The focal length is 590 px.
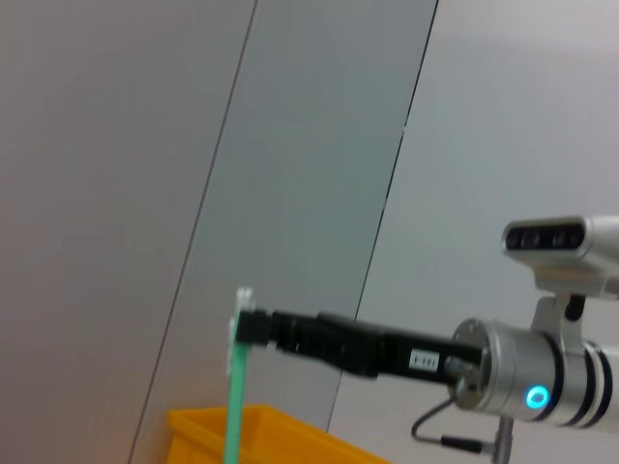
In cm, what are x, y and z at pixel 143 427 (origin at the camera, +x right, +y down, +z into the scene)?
(-13.7, 16.6, 51.1)

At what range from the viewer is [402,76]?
833mm

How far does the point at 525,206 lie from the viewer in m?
0.79

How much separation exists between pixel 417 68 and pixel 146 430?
623mm

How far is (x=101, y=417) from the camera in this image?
467 mm

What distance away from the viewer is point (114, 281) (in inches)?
17.74

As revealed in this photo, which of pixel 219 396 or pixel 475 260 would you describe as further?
pixel 475 260

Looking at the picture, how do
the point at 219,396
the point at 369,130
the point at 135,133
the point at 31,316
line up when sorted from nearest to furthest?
the point at 31,316 → the point at 135,133 → the point at 219,396 → the point at 369,130

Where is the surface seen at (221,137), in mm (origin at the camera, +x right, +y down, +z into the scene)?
(-73, -86, 522)

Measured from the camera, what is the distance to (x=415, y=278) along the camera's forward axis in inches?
32.87

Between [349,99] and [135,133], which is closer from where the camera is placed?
[135,133]

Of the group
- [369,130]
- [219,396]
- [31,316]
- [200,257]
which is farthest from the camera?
[369,130]

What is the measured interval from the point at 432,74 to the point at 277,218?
1.292 feet

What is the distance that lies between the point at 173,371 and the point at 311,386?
290 millimetres

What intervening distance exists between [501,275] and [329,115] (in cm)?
32.2

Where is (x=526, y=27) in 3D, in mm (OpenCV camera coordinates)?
(308, -287, 822)

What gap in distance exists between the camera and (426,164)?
85.2 cm

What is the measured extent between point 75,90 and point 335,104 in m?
0.35

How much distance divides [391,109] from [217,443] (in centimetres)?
51.6

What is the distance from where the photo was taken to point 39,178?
0.38 meters

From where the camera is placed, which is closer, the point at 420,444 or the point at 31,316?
the point at 31,316

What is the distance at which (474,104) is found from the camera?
83.6cm

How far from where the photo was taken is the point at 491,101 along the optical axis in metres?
0.83
